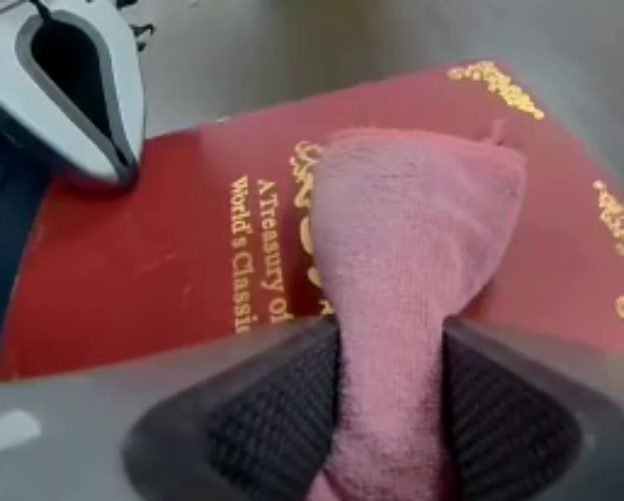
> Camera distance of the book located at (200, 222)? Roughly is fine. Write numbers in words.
Seventeen centimetres
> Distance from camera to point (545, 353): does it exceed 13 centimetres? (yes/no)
No
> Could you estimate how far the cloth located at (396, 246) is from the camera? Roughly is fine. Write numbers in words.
Nine centimetres
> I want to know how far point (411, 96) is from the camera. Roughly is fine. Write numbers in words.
Eighteen centimetres
